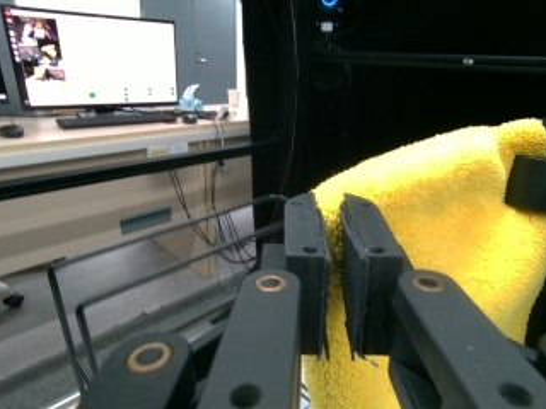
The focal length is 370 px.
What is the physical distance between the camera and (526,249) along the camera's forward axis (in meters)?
0.164

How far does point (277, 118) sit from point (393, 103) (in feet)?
1.431

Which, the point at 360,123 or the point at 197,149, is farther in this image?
the point at 197,149

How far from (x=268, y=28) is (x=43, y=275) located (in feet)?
4.983

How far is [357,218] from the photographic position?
0.306 ft

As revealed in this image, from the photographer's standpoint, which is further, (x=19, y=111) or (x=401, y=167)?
(x=19, y=111)

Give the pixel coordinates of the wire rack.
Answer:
(151, 247)

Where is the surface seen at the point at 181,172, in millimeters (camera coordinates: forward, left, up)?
(1560, 377, 131)

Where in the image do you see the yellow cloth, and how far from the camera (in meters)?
(456,212), 0.158 meters

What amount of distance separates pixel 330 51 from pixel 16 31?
1116 millimetres

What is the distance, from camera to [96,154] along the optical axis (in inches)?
49.87

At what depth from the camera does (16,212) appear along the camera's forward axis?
3.972 ft

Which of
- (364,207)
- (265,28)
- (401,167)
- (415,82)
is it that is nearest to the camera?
(364,207)

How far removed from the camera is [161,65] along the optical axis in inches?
65.25

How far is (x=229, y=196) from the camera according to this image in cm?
175.4

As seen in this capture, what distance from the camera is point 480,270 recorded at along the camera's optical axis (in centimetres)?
16.5

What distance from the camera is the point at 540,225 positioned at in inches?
6.48

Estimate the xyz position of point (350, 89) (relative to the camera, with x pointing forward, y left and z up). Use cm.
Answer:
(136.2, -28.9, 42.8)

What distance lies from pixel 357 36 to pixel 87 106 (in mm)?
1106
